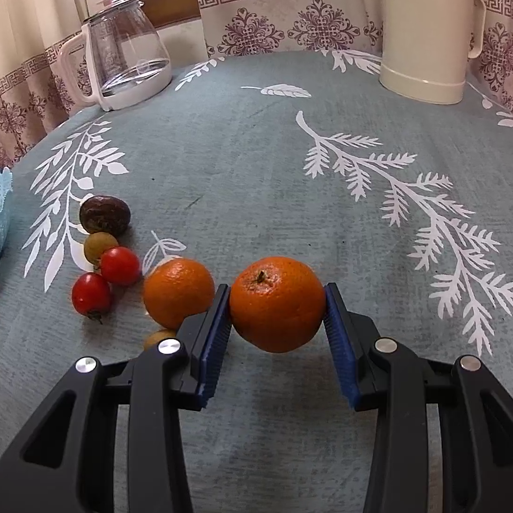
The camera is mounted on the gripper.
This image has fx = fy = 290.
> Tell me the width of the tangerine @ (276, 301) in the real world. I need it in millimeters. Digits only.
37
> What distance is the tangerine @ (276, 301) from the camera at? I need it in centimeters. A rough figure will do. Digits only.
10
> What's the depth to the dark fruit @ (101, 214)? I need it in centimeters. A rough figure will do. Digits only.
18
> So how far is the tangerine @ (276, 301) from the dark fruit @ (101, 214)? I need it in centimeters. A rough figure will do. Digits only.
16
